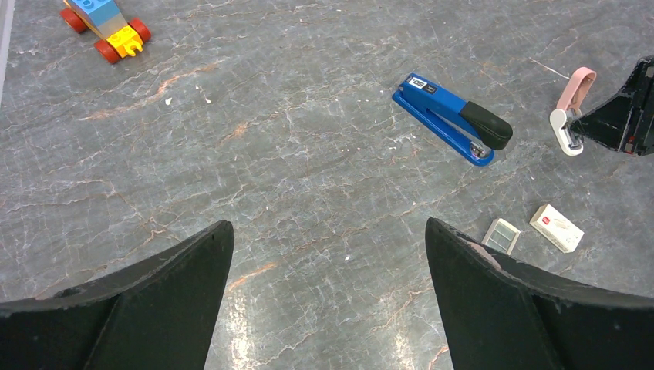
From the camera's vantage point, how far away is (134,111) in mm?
398

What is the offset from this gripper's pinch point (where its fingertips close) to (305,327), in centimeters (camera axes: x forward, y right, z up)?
(19.7, -2.6, -12.9)

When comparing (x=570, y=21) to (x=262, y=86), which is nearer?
(x=262, y=86)

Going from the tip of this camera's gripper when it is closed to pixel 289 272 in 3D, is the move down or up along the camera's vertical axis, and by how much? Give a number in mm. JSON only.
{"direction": "down", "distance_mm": 75}

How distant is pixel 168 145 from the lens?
390 millimetres

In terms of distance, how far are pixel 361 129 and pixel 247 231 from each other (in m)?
0.189

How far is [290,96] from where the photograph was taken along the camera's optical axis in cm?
42.9

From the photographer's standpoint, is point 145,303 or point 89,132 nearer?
point 145,303

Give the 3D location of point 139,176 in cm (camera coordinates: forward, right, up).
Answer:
(37.5, -21.8, 1.1)

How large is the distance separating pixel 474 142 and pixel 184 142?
36.2 centimetres

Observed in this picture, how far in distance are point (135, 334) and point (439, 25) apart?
54.2 centimetres

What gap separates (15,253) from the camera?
33.6 cm

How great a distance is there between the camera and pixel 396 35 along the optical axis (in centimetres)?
48.1

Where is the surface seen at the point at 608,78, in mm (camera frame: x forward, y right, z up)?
(504, 422, 165)

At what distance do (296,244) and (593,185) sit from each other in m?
0.400

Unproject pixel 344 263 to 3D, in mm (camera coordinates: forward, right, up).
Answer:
(371, 13, -86)

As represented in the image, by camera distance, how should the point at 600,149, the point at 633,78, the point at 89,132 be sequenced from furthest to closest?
1. the point at 600,149
2. the point at 89,132
3. the point at 633,78

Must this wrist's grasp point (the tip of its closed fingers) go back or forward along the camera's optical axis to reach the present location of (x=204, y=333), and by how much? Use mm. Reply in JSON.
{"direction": "back", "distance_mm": 34}

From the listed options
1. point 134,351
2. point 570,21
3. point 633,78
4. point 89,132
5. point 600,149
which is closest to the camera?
point 134,351

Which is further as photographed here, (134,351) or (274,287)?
(274,287)

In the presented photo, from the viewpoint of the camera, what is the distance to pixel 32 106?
38.6cm

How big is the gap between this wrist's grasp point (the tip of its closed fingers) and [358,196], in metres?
0.251

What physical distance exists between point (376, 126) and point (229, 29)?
0.789 feet

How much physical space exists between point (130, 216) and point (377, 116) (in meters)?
0.313

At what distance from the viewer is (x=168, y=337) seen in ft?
0.293

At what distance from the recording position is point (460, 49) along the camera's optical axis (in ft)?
1.595

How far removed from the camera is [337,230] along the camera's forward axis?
0.382 metres
